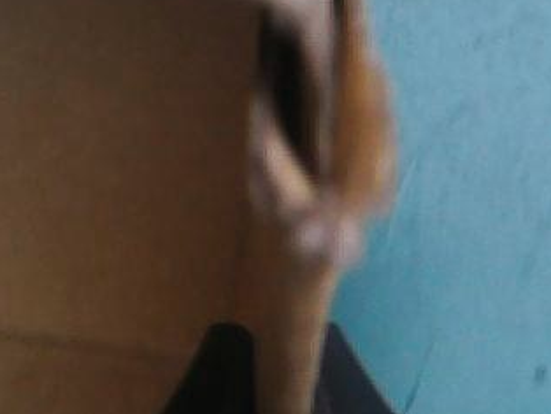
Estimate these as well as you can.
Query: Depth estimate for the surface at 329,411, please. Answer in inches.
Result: 3.7 in
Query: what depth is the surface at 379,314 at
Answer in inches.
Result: 9.3 in
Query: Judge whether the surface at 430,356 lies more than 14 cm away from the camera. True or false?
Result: true
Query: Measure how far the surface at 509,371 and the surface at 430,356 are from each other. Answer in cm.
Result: 2.1 cm
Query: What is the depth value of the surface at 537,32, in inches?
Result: 9.1 in
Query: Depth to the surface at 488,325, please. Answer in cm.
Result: 23.6 cm
